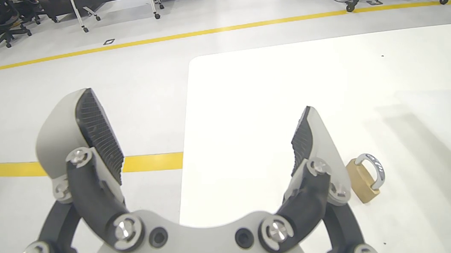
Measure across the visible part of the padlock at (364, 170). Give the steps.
Actual size ≈ 4.7 cm
Edge pixels: (359, 156), (374, 197)
Size in pixels = √((374 − 359)² + (197 − 156)²) = 44 px
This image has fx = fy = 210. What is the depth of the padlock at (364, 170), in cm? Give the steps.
Distance from the camera = focal length × actual size ÷ size in pixels = 210 × 4.7 ÷ 44 = 22.4 cm
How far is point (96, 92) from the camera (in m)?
1.652
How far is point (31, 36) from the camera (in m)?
2.924
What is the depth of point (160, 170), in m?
1.059
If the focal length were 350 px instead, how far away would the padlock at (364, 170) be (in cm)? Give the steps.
Distance from the camera = focal length × actual size ÷ size in pixels = 350 × 4.7 ÷ 44 = 37.4 cm
